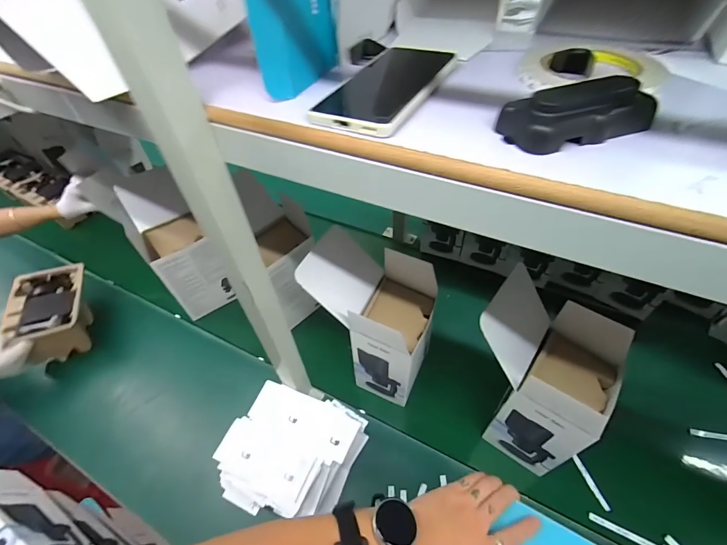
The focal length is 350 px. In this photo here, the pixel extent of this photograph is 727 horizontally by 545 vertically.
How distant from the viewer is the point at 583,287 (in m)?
0.85

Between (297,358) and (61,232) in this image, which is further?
(61,232)

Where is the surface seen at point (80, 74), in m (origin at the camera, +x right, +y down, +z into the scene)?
(-0.261, -0.182, 0.321)

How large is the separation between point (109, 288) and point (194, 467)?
577 mm

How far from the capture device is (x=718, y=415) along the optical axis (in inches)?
28.46

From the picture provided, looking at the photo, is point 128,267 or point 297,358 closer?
point 297,358

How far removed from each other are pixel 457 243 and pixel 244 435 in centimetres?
67.5

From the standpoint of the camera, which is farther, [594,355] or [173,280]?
[173,280]

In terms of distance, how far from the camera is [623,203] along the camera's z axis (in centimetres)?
20.4

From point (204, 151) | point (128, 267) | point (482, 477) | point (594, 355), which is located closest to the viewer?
point (204, 151)

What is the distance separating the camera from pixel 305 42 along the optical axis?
31.3 centimetres

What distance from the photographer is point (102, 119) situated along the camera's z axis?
17.40 inches

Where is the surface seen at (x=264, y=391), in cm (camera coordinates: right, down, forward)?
(-20.1, 23.9, 70.3)

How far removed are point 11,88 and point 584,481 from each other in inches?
42.56

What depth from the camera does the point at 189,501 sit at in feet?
2.10

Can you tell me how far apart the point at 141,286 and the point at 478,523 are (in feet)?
4.73

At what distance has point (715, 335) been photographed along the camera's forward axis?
779mm

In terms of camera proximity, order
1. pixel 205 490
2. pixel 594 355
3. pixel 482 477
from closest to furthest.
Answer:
pixel 482 477 < pixel 594 355 < pixel 205 490

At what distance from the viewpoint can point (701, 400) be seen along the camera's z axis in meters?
0.77

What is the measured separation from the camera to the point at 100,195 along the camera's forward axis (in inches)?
34.99

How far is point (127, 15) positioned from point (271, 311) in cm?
37.3

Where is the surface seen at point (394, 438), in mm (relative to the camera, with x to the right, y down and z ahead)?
(62, 330, 693)

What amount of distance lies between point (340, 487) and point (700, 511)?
2.163 ft
